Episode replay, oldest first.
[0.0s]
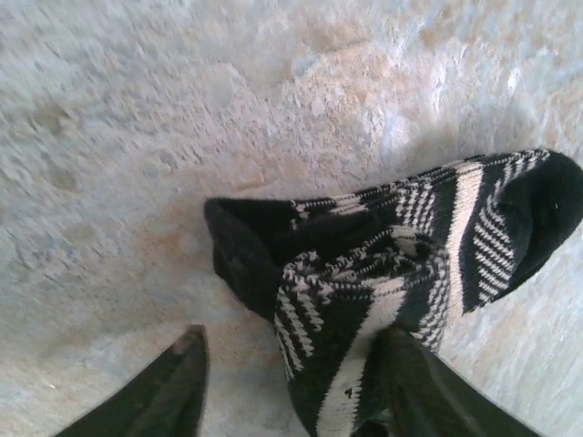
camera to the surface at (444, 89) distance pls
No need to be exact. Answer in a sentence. It's 130 millimetres away.
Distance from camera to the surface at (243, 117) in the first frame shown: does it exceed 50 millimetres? Yes.
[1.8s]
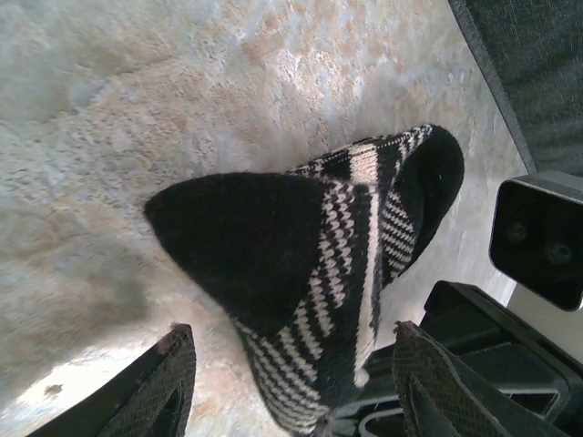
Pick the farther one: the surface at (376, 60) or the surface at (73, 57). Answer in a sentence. That's the surface at (376, 60).
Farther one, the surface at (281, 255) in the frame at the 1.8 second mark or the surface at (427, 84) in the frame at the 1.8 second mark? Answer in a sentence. The farther one is the surface at (427, 84) in the frame at the 1.8 second mark.
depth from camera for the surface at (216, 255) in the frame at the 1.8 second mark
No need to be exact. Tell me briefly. Around 94 millimetres.
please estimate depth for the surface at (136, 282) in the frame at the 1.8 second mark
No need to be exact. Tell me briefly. Roughly 98 millimetres from the viewpoint.
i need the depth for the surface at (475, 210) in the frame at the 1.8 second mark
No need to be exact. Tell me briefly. Depth: 273 millimetres.
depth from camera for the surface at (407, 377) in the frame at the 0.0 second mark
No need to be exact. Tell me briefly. Roughly 76 millimetres.
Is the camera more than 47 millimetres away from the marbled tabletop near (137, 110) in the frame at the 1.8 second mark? Yes.
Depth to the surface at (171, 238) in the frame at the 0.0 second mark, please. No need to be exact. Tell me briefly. About 97 millimetres.
